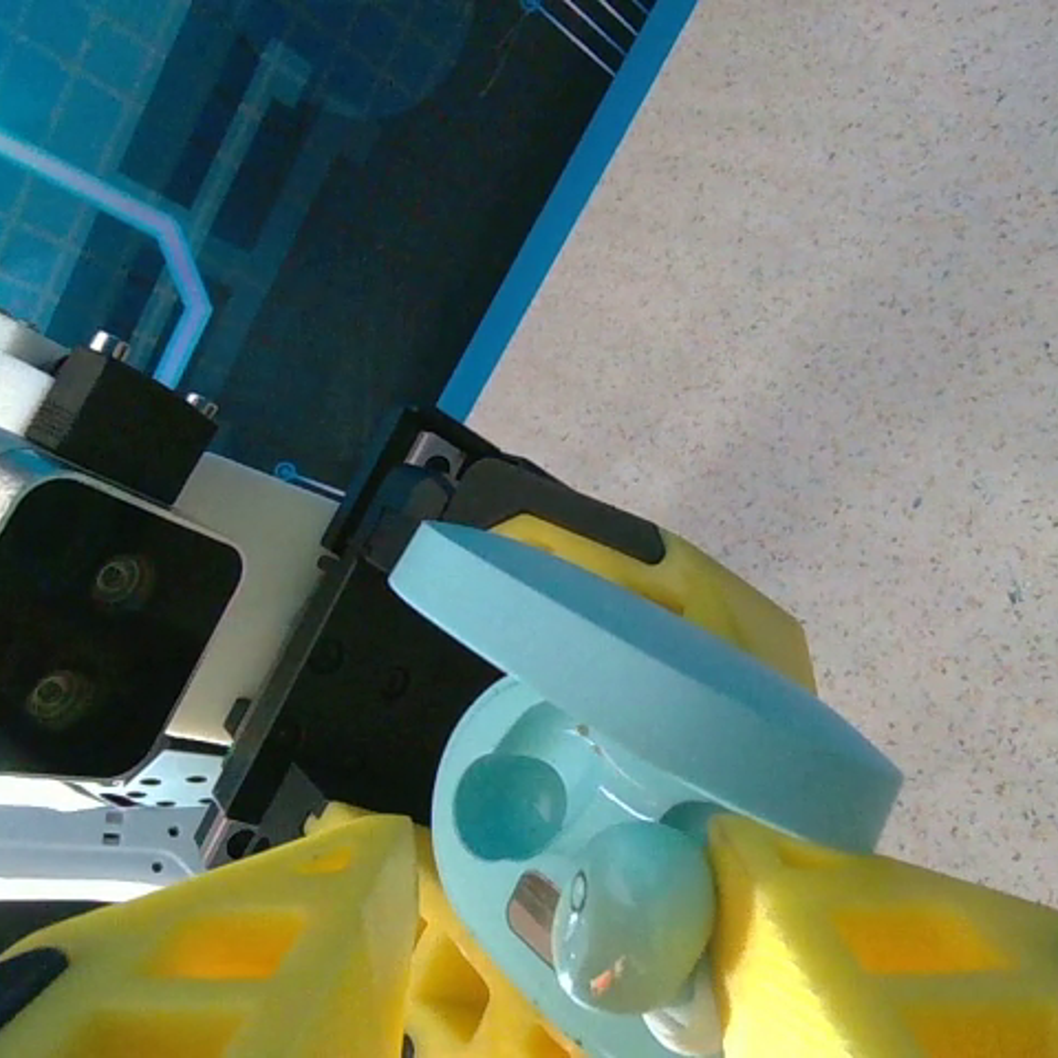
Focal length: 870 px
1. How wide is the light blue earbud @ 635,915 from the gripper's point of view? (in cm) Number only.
1.4
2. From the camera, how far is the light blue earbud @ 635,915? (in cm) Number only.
8.0
